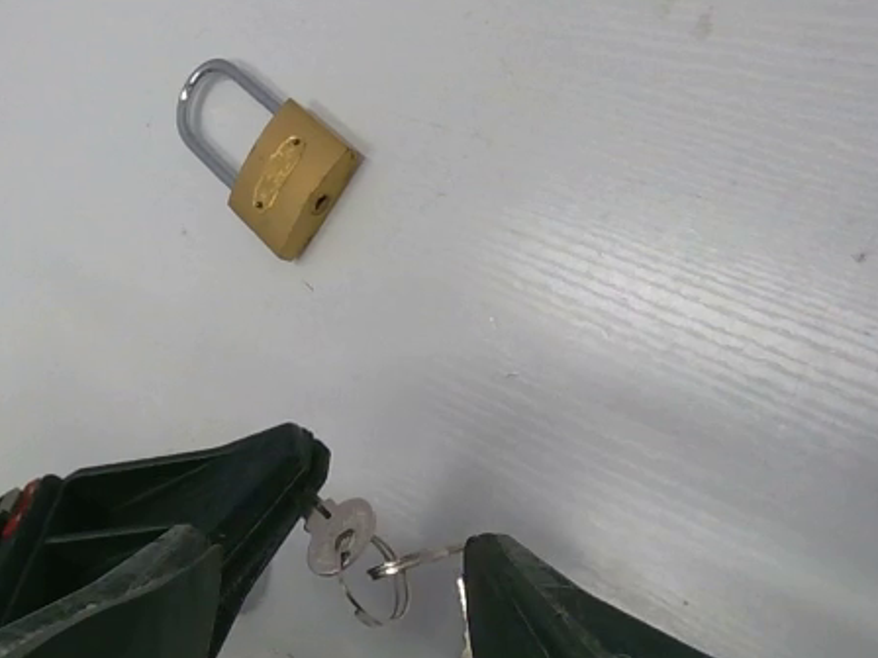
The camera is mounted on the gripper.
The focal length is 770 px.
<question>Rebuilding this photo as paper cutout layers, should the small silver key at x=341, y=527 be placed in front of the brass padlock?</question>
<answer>Yes.</answer>
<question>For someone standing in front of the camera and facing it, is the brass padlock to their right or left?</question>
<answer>Right.</answer>
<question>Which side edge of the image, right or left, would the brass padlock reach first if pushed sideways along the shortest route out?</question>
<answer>Left.</answer>
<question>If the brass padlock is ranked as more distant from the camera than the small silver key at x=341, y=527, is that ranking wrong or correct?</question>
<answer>Correct.</answer>
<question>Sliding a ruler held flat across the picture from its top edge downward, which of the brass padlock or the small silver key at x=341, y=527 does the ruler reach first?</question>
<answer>The brass padlock.</answer>
